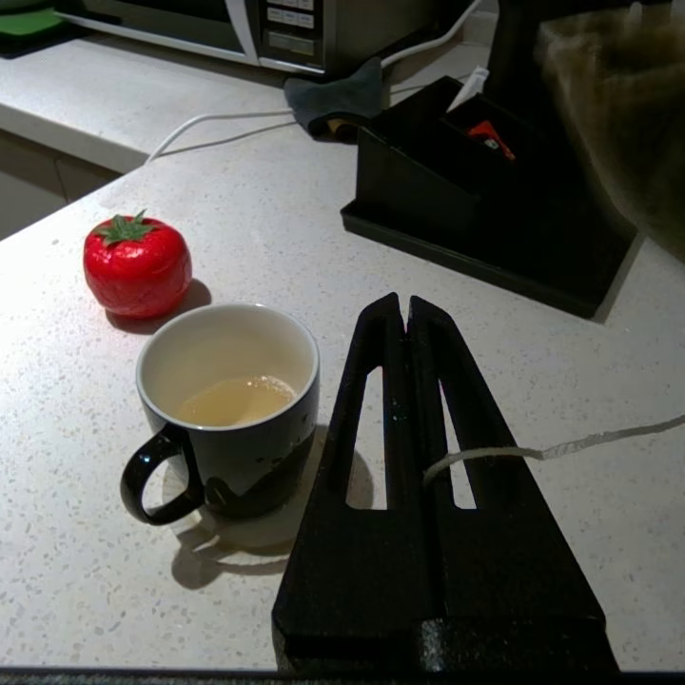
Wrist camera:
measured depth of the red tomato-shaped ornament near (136, 253):
43.5 centimeters.
the red tomato-shaped ornament near (136, 253) measured width:
7.4 centimeters.
distance from camera to the brushed-metal microwave near (314, 36):
73.3 centimeters.
